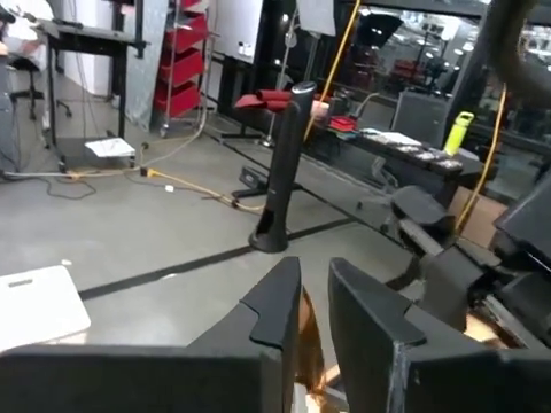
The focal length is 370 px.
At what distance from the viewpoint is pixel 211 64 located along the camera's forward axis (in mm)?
4264

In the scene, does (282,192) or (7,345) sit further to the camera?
(282,192)

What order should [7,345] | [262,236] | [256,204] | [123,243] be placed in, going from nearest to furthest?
[7,345]
[123,243]
[262,236]
[256,204]

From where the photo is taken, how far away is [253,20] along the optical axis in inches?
146.93

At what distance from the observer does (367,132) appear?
7.332ft

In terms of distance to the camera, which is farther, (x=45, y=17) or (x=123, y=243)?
(x=45, y=17)

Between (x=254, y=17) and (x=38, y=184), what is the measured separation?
100.62 inches

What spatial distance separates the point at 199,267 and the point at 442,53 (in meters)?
2.747

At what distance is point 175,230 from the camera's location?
2.321 m

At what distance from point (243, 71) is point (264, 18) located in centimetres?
59.0

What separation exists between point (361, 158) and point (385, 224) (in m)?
0.940

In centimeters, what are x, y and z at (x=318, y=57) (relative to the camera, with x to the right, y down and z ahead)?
(42.9, -149.1, 374.4)

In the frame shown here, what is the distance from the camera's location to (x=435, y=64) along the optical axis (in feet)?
10.656

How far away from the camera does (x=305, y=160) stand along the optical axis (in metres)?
4.204

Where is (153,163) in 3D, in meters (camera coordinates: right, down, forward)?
(-1.062, -0.373, 3.208)

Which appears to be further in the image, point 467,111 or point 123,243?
point 467,111

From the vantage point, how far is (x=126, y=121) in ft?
12.438

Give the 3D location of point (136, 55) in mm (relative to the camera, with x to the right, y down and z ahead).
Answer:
(-1080, -1167, 2853)

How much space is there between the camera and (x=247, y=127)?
442.8 centimetres

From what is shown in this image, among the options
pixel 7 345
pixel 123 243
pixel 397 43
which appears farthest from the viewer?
pixel 397 43

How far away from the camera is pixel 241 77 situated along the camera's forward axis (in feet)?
13.726

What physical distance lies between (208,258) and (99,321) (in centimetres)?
70.7

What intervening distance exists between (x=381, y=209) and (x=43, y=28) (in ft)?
9.360
